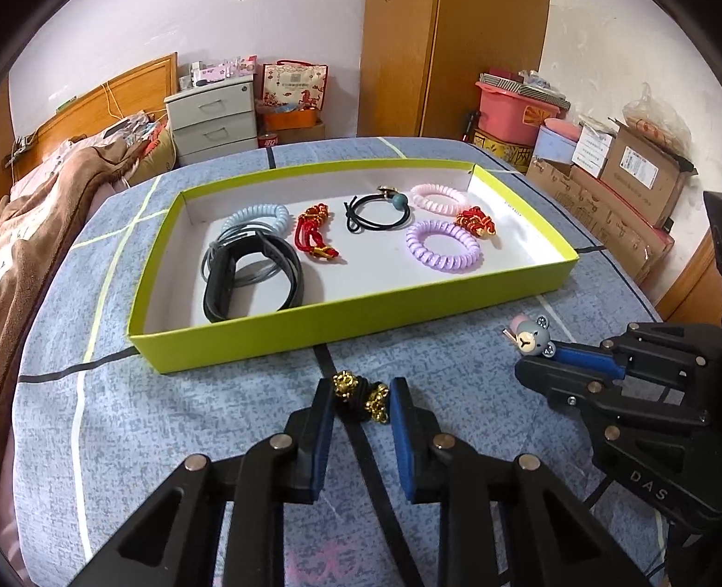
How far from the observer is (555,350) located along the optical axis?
123 mm

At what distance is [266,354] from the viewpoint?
132 mm

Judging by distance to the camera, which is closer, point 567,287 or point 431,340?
point 431,340

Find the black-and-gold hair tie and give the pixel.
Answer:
[360,400]

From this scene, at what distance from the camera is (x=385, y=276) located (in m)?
0.175

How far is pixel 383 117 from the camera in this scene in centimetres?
119.2

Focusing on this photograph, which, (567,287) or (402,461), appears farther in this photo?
(567,287)

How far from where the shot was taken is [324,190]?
0.234 meters

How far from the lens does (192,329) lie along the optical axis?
4.05 inches

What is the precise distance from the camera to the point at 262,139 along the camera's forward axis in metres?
1.237

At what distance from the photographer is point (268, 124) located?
4.119 feet

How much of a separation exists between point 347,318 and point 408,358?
38 mm

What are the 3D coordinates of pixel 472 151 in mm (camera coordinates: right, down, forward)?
(172, -224, 381)

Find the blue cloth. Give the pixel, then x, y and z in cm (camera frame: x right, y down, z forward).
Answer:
(180, 412), at (-8.7, 5.5, 10.8)

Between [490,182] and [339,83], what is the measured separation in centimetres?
164.9

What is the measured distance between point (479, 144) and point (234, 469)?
1.200 meters

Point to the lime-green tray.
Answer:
(346, 326)

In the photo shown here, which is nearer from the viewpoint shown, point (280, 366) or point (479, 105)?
point (280, 366)

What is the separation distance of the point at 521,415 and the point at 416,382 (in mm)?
59

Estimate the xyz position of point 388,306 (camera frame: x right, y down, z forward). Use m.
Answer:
(0.012, 0.006, 0.131)
